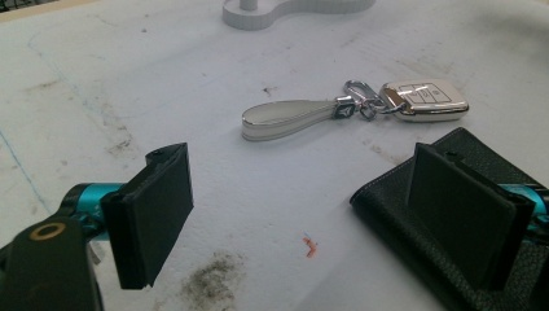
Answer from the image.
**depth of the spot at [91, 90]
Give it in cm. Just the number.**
22.6

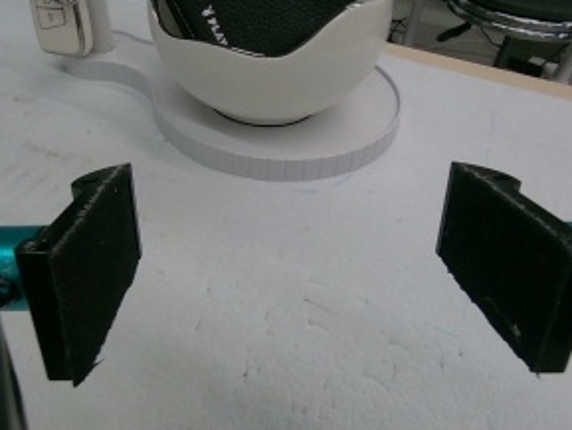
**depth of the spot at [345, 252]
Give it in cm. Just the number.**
20.9

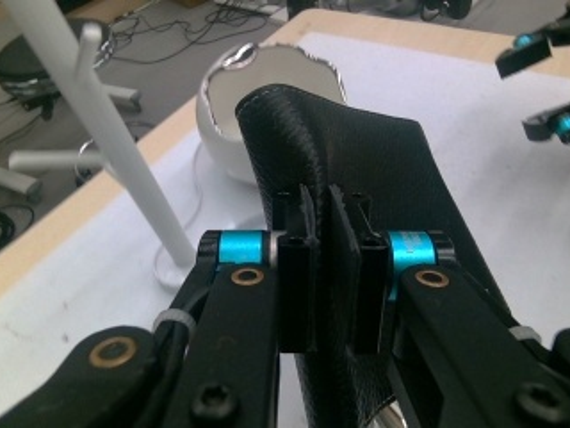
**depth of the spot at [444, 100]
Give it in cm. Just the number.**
44.0

